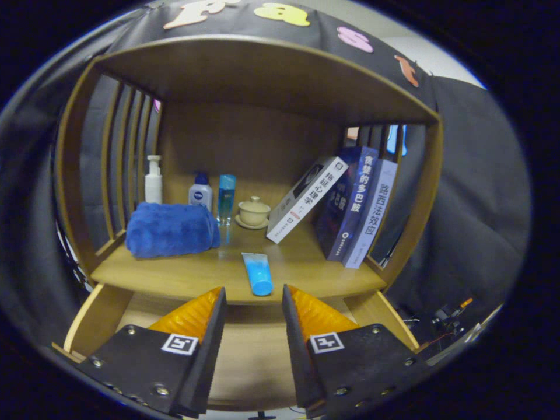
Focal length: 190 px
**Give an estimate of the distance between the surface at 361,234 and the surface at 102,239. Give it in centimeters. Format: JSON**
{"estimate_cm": 75.8}

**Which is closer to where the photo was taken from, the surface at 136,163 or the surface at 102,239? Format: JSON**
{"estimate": "surface at 136,163"}

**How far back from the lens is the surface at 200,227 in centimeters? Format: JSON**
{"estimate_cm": 31.3}

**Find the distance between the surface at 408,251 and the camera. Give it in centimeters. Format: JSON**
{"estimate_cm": 28.7}

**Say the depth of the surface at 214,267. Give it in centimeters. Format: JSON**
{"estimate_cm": 29.4}

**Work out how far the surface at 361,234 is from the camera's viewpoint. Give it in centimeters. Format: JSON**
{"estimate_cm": 33.5}

